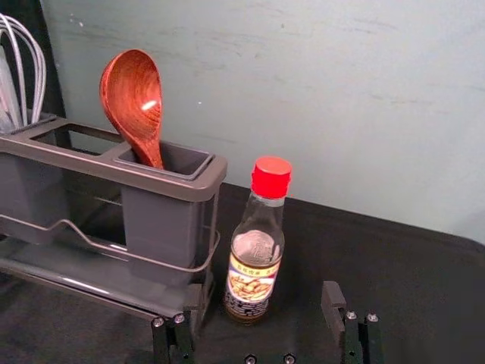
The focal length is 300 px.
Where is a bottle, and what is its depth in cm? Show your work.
Location: (258, 239)
Edge pixels: (234, 234), (283, 245)
Apparent size = sqrt((283 - 234)^2 + (245 - 234)^2) = 50 px
True size: about 4.4 cm
Depth = focal length * true size / apparent size = 300 * 4.4 / 50 = 26.4 cm
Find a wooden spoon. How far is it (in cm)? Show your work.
Location: (130, 85)
Edge pixels: (131, 49), (131, 144)
Apparent size = 144 - 49 = 95 px
True size: about 6.8 cm
Depth = focal length * true size / apparent size = 300 * 6.8 / 95 = 21.5 cm
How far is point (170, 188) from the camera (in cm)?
20.3
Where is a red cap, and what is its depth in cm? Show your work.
Location: (271, 174)
Edge pixels: (252, 174), (289, 180)
Apparent size = sqrt((289 - 252)^2 + (180 - 174)^2) = 37 px
True size: about 2.9 cm
Depth = focal length * true size / apparent size = 300 * 2.9 / 37 = 23.5 cm
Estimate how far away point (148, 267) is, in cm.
26.1
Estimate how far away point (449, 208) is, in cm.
78.5
